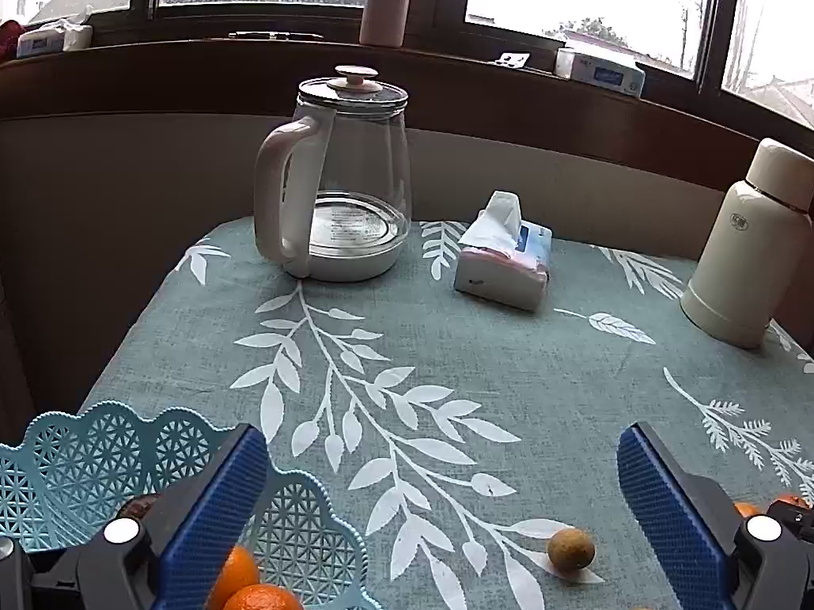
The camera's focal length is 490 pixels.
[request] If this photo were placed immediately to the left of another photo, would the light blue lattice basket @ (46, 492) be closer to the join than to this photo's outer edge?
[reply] no
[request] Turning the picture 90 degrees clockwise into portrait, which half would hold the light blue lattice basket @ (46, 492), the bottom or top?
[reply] top
